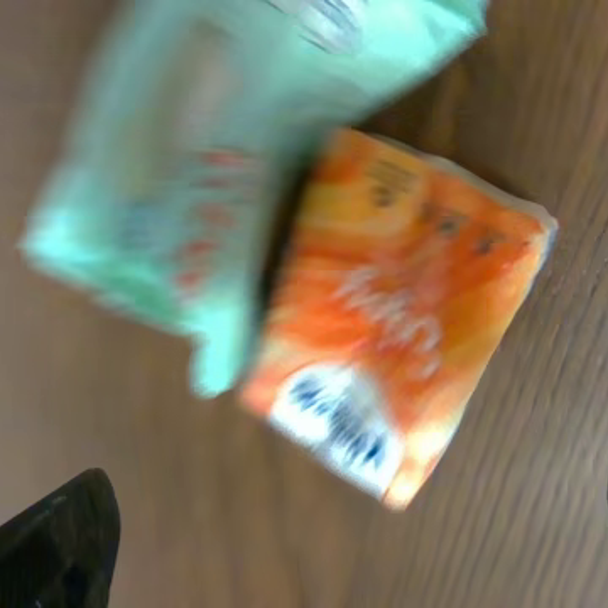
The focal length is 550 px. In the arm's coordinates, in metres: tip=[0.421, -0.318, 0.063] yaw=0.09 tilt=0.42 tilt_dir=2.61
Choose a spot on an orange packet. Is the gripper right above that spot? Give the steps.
Orange packet: pixel (392, 330)
Where the gripper would land: (399, 425)
Error right in the picture ≈ -0.002 m
Error up in the picture ≈ 0.022 m
Picture right, in the arm's axes = (cos(yaw), sin(yaw)) = (cos(0.09), sin(0.09)) = (0.996, 0.090)
Picture up, in the arm's axes = (-sin(yaw), cos(yaw)) = (-0.090, 0.996)
Move = error right * picture right + error up * picture up = -0.002 * (0.996, 0.090) + 0.022 * (-0.090, 0.996) = (-0.004, 0.022) m
Target = tip + move = (0.421, -0.318) + (-0.004, 0.022) = (0.417, -0.296) m
Length of the move = sqrt((-0.004)^2 + 0.022^2) = 0.022 m
Lined up (within 0.02 m)? 0.022 >= 0.02, so no
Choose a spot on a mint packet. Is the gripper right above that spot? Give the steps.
Mint packet: pixel (217, 186)
Where the gripper would land: (399, 425)
Error right in the picture ≈ -0.044 m
Error up in the picture ≈ 0.054 m
Picture right, in the arm's axes = (cos(yaw), sin(yaw)) = (cos(0.09), sin(0.09)) = (0.996, 0.090)
Picture up, in the arm's axes = (-sin(yaw), cos(yaw)) = (-0.090, 0.996)
Move = error right * picture right + error up * picture up = -0.044 * (0.996, 0.090) + 0.054 * (-0.090, 0.996) = (-0.049, 0.050) m
Target = tip + move = (0.421, -0.318) + (-0.049, 0.050) = (0.372, -0.268) m
Length of the move = sqrt((-0.049)^2 + 0.050^2) = 0.070 m
Lined up (within 0.02 m)? 0.070 >= 0.02, so no
